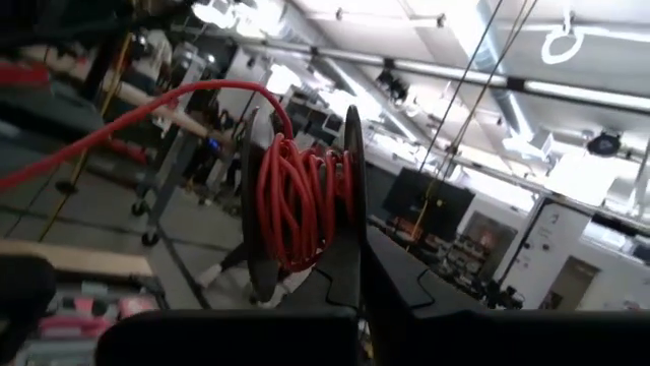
Q: Give me the depth of the small black spool at (x=300, y=203). Answer in a sentence.
A: The small black spool at (x=300, y=203) sits about 0.4 feet away.
Q: What's the camera's distance to pixel (x=190, y=278)? Tell me briefly.
A: About 7.8 feet from the camera.
Q: Estimate how far the small black spool at (x=300, y=203) lies from pixel (x=540, y=300) in the physical scene. Answer in a sentence.
A: The distance is about 15.2 feet.
